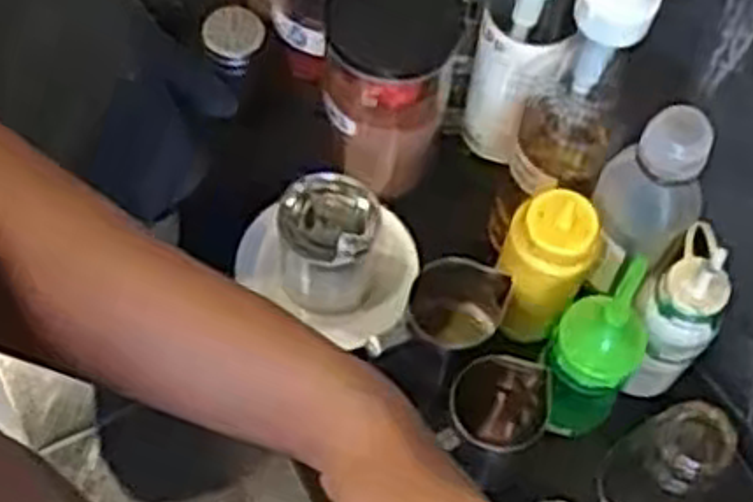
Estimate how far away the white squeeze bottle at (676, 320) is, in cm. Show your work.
Edges: (708, 223), (646, 399)
Actual size ~ 12.8 cm
Size in the image = sqrt((708 - 646)**2 + (399 - 223)**2) = 187 px
Focal length ~ 1140 px
Distance = focal length * actual size / size in the image = 1140 * 12.8 / 187 = 78.0 cm
